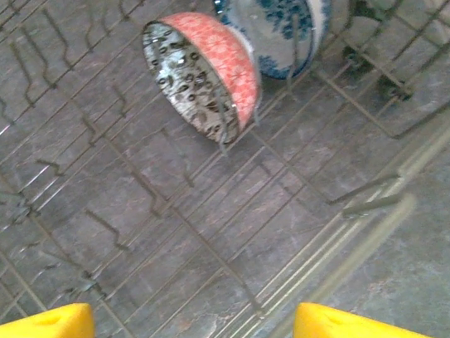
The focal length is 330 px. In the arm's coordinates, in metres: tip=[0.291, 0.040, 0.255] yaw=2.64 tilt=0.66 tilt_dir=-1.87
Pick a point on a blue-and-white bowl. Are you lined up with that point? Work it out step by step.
Blue-and-white bowl: at (280, 33)
Going straight down, the gripper lands at: (229, 277)
Error right in the picture: about 0.058 m
Error up in the picture: about 0.236 m
Picture right, in the arm's axes = (cos(yaw), sin(yaw)) = (cos(2.64), sin(2.64)) = (-0.877, 0.481)
Picture up, in the arm's axes = (-sin(yaw), cos(yaw)) = (-0.481, -0.877)
Move = error right * picture right + error up * picture up = 0.058 * (-0.877, 0.481) + 0.236 * (-0.481, -0.877) = (-0.164, -0.179) m
Goal = tip + move = (0.291, 0.040) + (-0.164, -0.179) = (0.127, -0.139) m
Length of the move = sqrt((-0.164)^2 + (-0.179)^2) = 0.243 m
Lined up (within 0.02 m)? 0.243 >= 0.02, so no
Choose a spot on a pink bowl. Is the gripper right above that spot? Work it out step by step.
Pink bowl: at (205, 75)
Going straight down, the gripper lands at: (229, 277)
Error right in the picture: about -0.016 m
Error up in the picture: about 0.195 m
Picture right, in the arm's axes = (cos(yaw), sin(yaw)) = (cos(2.64), sin(2.64)) = (-0.877, 0.481)
Picture up, in the arm's axes = (-sin(yaw), cos(yaw)) = (-0.481, -0.877)
Move = error right * picture right + error up * picture up = -0.016 * (-0.877, 0.481) + 0.195 * (-0.481, -0.877) = (-0.080, -0.179) m
Goal = tip + move = (0.291, 0.040) + (-0.080, -0.179) = (0.211, -0.139) m
Length of the move = sqrt((-0.080)^2 + (-0.179)^2) = 0.196 m
Lined up (within 0.02 m)? 0.196 >= 0.02, so no
